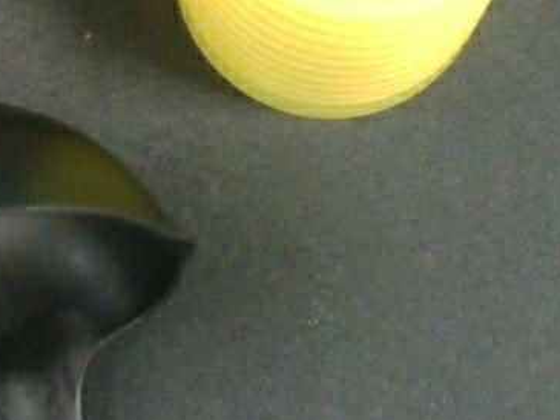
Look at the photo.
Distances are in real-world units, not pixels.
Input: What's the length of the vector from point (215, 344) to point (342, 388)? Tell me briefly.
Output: I'd say 1.3 inches.
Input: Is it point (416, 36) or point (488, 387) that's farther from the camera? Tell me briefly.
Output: Point (488, 387) is more distant.
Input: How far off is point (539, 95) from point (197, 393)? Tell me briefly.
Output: It comes to 4.4 inches.
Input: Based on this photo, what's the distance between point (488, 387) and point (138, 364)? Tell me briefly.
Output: Just about 3.4 inches.
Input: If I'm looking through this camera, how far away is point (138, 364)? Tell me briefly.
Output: The camera is 9.0 inches from point (138, 364).
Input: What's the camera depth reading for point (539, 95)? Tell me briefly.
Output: Its depth is about 9.1 inches.
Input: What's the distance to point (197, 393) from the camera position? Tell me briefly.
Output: The depth is 9.0 inches.
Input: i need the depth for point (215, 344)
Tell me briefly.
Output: The camera is 9.0 inches from point (215, 344).
